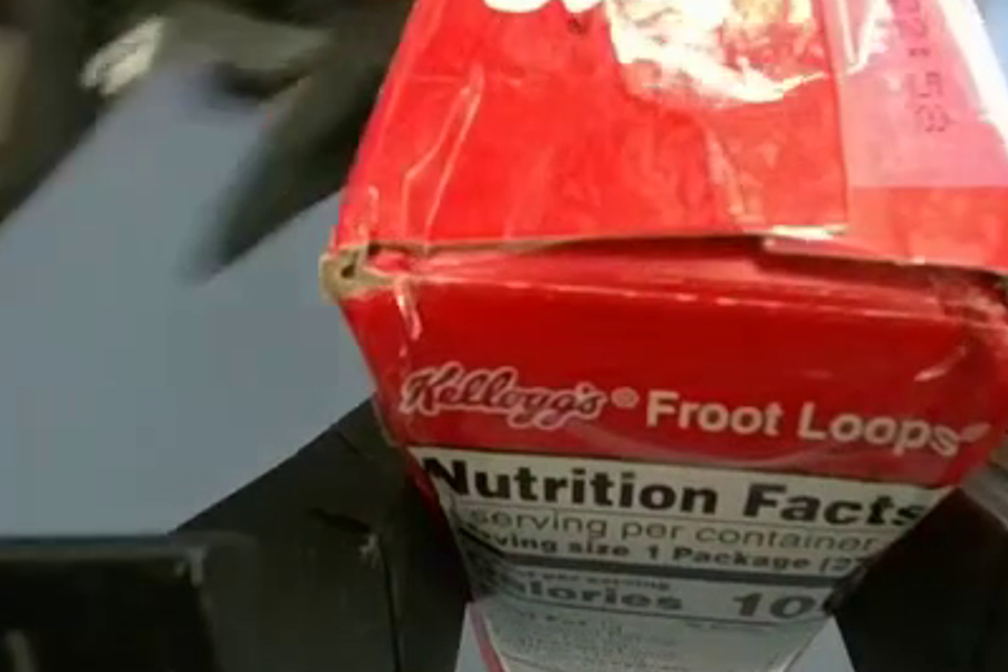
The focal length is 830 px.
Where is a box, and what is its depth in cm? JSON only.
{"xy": [701, 276], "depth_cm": 5.3}
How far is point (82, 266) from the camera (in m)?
0.362
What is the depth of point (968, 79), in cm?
6.1
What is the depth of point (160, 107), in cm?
45.0
